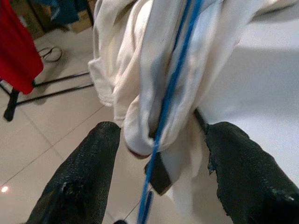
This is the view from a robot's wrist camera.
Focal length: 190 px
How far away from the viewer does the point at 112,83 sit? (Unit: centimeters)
Roughly 29.4 cm
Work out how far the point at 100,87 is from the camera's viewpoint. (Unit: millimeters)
Roughly 312 mm
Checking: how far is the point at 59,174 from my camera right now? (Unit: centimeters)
Roughly 6.1 cm
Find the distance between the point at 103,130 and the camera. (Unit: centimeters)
Roughly 8.8 cm
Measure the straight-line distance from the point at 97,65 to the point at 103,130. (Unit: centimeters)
Roughly 22.5 cm
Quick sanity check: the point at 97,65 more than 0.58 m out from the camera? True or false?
False
